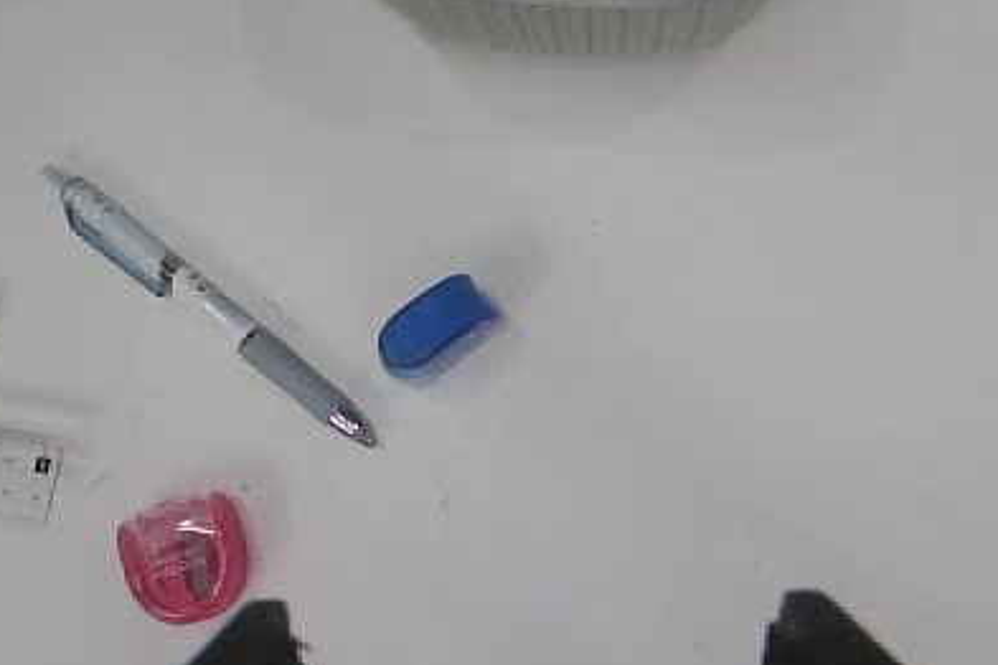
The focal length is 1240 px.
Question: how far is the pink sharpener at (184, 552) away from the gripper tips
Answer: 30.8 cm

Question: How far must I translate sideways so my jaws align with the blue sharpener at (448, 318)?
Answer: Left 1.9 cm

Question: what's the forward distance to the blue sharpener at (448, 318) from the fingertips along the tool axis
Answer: 26.3 cm

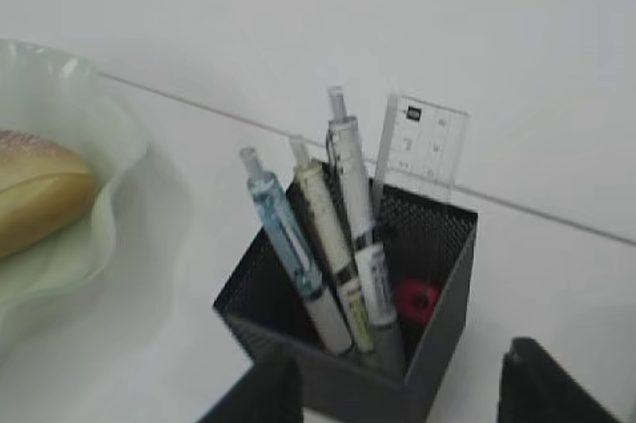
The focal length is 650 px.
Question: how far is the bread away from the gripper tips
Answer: 27.8 cm

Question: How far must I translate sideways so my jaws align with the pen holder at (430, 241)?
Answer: Right 1.5 cm

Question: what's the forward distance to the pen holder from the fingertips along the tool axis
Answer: 13.3 cm

